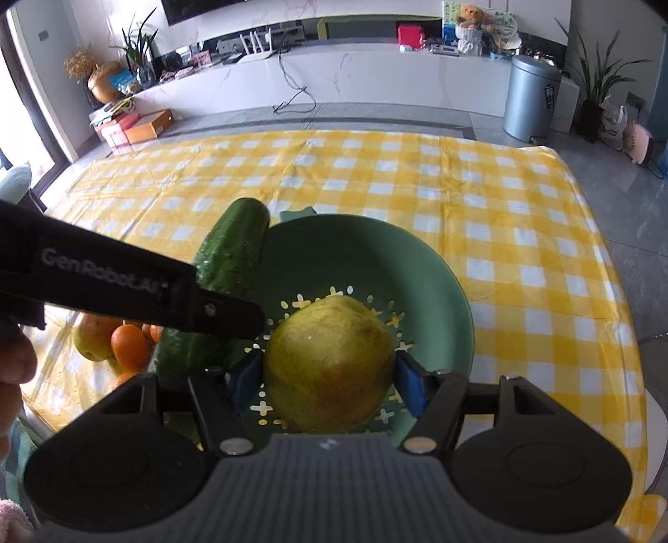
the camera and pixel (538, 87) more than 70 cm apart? Yes.
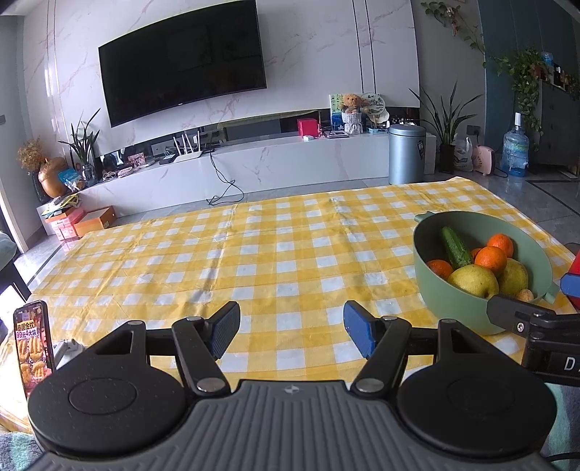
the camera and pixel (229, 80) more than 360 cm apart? No.
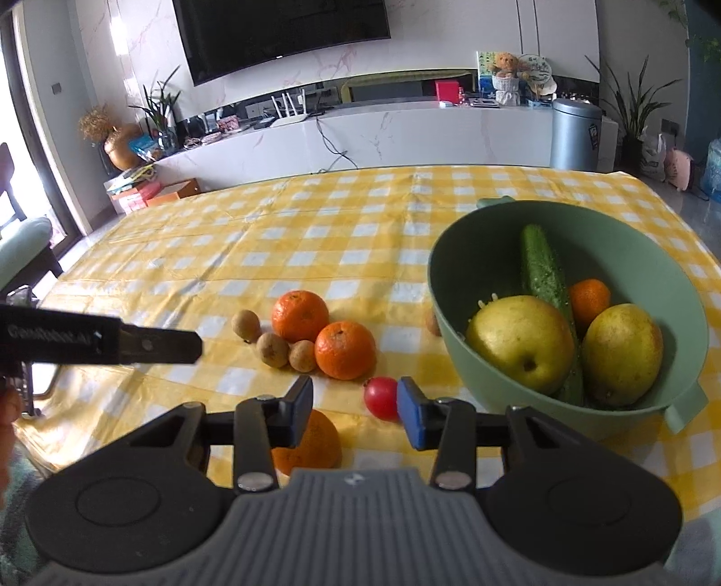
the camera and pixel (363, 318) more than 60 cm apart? No.
